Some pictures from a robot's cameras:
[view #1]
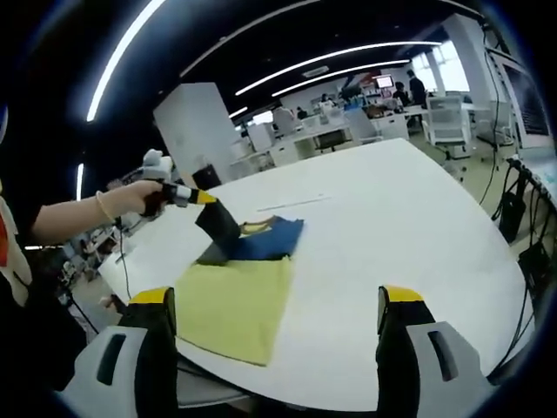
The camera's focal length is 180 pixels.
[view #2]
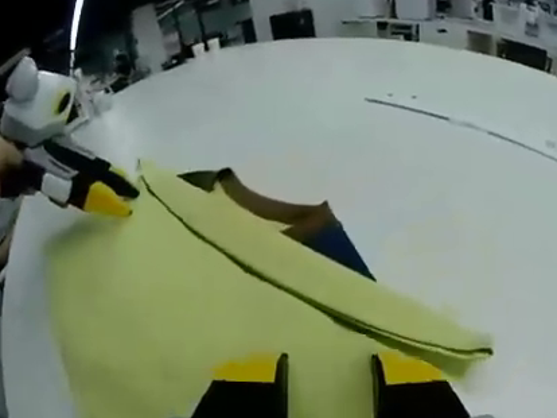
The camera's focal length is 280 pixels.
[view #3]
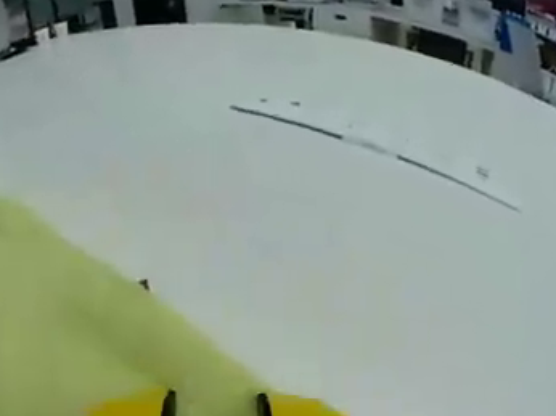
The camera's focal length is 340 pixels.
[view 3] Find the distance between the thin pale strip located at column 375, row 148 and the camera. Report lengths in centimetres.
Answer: 28.7
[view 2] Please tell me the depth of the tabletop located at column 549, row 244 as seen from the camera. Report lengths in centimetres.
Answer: 12.9
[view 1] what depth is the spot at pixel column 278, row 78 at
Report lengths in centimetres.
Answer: 477.1
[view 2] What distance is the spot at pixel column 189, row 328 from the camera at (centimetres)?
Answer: 15.6
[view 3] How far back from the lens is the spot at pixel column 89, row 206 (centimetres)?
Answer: 20.8
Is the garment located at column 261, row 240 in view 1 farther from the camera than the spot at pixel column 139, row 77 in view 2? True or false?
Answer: False
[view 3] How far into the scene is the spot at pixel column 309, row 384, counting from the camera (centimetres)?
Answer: 12.3
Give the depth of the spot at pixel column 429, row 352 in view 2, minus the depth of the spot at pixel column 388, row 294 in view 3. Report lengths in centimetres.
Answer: -5.8
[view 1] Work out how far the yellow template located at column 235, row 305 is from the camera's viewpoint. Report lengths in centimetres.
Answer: 34.3
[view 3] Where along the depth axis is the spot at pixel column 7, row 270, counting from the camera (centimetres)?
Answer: 14.8
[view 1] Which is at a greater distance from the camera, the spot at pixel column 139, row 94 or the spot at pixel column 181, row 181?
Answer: spot at pixel column 181, row 181
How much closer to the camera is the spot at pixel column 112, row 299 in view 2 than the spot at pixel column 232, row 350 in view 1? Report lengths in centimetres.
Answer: 5.6
